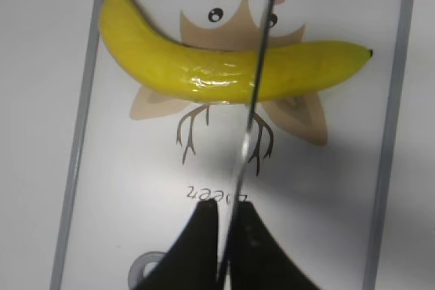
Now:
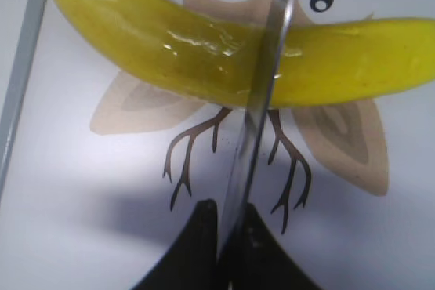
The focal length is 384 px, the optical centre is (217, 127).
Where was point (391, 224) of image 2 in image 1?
[332, 165]
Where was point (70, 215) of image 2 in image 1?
[122, 172]
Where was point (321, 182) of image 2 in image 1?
[280, 139]
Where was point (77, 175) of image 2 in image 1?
[124, 146]
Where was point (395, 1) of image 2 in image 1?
[320, 14]
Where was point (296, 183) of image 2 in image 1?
[263, 141]
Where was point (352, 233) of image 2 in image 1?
[305, 173]
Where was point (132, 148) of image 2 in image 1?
[156, 127]
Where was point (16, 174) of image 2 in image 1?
[89, 148]
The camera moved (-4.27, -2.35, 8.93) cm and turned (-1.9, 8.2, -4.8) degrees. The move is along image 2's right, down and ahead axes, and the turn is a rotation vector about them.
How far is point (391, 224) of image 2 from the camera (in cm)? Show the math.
Match in image 1: (332, 165)
Lens distortion: small
With the camera's turn undone = (332, 165) rotated by (1.9, -8.2, 4.8) degrees = (271, 158)
Disparity in x = 271 - 391 = -120 px
Pixels from centre = 271 - 217 = 54 px
Depth = (focal length × move right - pixels from centre × move ahead) / disparity = (384 × (-4.27) - 54 × 8.93) / (-120) = (-1639.68 - 482.22) / (-120) = -2121.9 / (-120) = 17.7 cm
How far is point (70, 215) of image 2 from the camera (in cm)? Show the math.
Match in image 1: (122, 172)
Lens distortion: small
With the camera's turn undone = (122, 172) rotated by (1.9, -8.2, 4.8) degrees = (58, 150)
Disparity in y = 150 - 215 = -65 px
Pixels from centre = 150 - 127 = 23 px
Depth = (focal length × move down - pixels from centre × move ahead) / disparity = (384 × (-2.35) - 23 × 8.93) / (-65) = (-902.4 - 205.39) / (-65) = -1107.79 / (-65) = 17.0 cm
